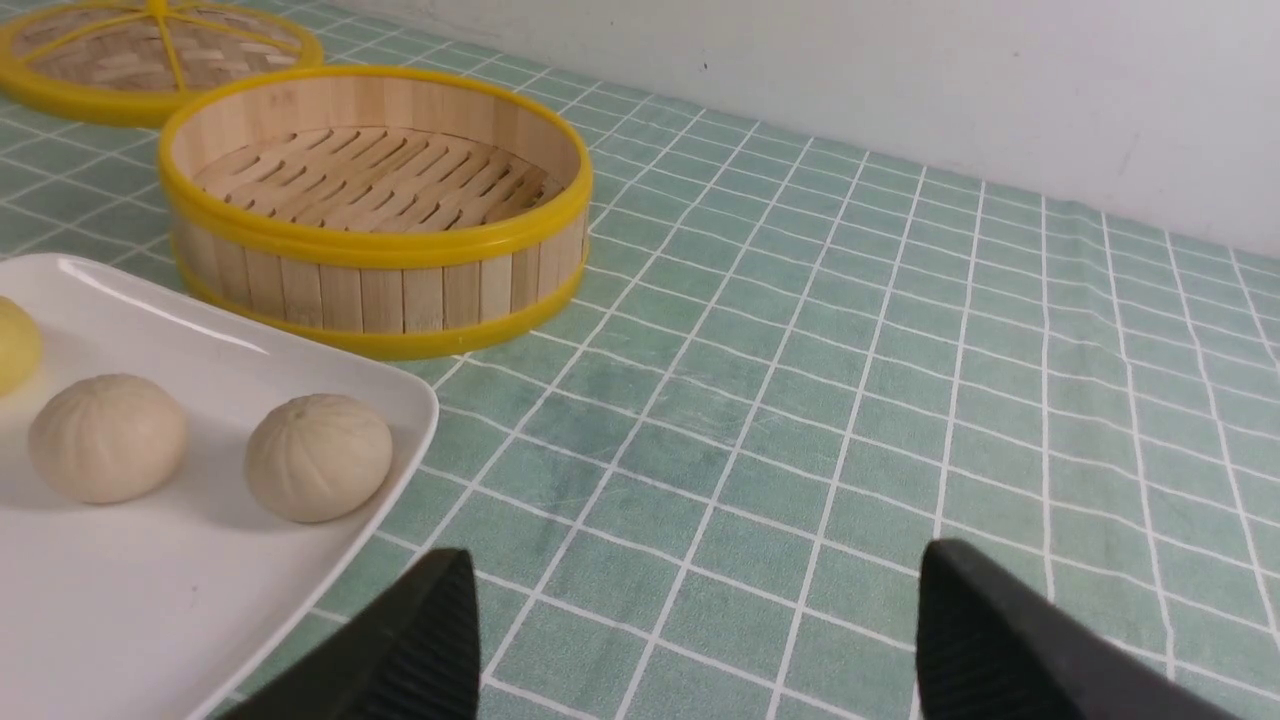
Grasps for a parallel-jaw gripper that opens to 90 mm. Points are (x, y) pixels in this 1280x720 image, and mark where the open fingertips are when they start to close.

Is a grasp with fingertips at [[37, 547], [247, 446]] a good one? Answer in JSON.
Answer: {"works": false, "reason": "slips"}

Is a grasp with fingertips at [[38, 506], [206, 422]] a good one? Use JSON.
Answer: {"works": true}

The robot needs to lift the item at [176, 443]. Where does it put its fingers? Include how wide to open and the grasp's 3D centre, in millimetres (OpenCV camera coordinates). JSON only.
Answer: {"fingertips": [[3, 513], [226, 407]], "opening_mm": 84, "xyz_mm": [-206, 31, 349]}

